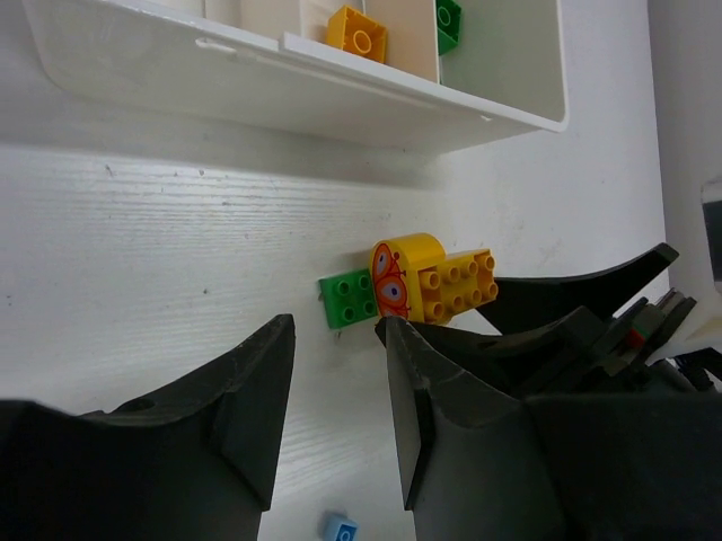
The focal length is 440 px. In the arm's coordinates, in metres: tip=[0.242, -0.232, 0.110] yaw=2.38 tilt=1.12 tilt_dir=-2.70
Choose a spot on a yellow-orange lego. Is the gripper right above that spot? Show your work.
Yellow-orange lego: pixel (422, 284)
Going straight down, the gripper lands at: (233, 325)
Offset right in the image ≈ 0.079 m
Offset up in the image ≈ 0.021 m
Image right, in the arm's axes = (cos(yaw), sin(yaw)) = (cos(2.38), sin(2.38)) = (-0.724, 0.690)
Image up, in the arm's axes = (-sin(yaw), cos(yaw)) = (-0.690, -0.724)
Move = offset right * image right + offset up * image up = 0.079 * (-0.724, 0.690) + 0.021 * (-0.690, -0.724) = (-0.072, 0.039) m
New position = tip + move = (0.242, -0.232) + (-0.072, 0.039) = (0.170, -0.193) m
Distance to move = sqrt((-0.072)^2 + 0.039^2) = 0.082 m
Lined up (within 0.02 m)? 0.082 >= 0.02, so no
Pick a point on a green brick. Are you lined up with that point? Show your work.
Green brick: pixel (350, 301)
Going straight down, the gripper lands at: (233, 325)
Offset right in the image ≈ 0.066 m
Offset up in the image ≈ 0.013 m
Image right, in the arm's axes = (cos(yaw), sin(yaw)) = (cos(2.38), sin(2.38)) = (-0.724, 0.690)
Image up, in the arm's axes = (-sin(yaw), cos(yaw)) = (-0.690, -0.724)
Move = offset right * image right + offset up * image up = 0.066 * (-0.724, 0.690) + 0.013 * (-0.690, -0.724) = (-0.057, 0.036) m
New position = tip + move = (0.242, -0.232) + (-0.057, 0.036) = (0.185, -0.196) m
Distance to move = sqrt((-0.057)^2 + 0.036^2) = 0.067 m
Lined up (within 0.02 m)? 0.067 >= 0.02, so no
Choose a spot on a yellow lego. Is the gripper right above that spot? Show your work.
Yellow lego: pixel (357, 34)
Going straight down, the gripper lands at: (233, 325)
Offset right in the image ≈ 0.058 m
Offset up in the image ≈ 0.173 m
Image right, in the arm's axes = (cos(yaw), sin(yaw)) = (cos(2.38), sin(2.38)) = (-0.724, 0.690)
Image up, in the arm's axes = (-sin(yaw), cos(yaw)) = (-0.690, -0.724)
Move = offset right * image right + offset up * image up = 0.058 * (-0.724, 0.690) + 0.173 * (-0.690, -0.724) = (-0.161, -0.085) m
New position = tip + move = (0.242, -0.232) + (-0.161, -0.085) = (0.081, -0.317) m
Distance to move = sqrt((-0.161)^2 + (-0.085)^2) = 0.182 m
Lined up (within 0.02 m)? 0.182 >= 0.02, so no
